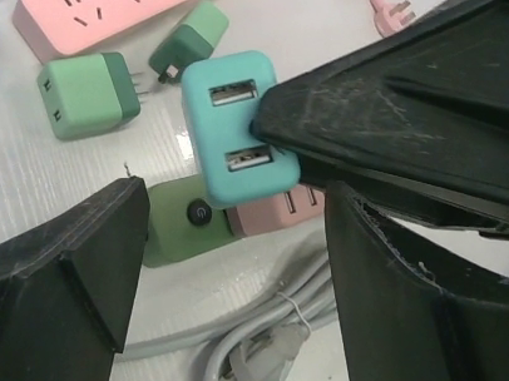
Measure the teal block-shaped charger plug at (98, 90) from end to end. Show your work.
Physical size ≈ 5.0 cm
Edges: (45, 107), (132, 80)
Size in the image = √((132 − 45)² + (107 − 80)²) = 91 px
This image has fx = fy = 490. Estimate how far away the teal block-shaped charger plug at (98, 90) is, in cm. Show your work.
Depth = focal length × physical size ÷ size in the image = 490 × 5.0 ÷ 91 = 26.9 cm
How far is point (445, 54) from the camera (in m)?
0.13
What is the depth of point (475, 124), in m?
0.12
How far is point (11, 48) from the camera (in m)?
0.28
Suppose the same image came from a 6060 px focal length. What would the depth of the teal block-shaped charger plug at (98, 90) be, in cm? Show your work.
Depth = focal length × physical size ÷ size in the image = 6060 × 5.0 ÷ 91 = 333.0 cm
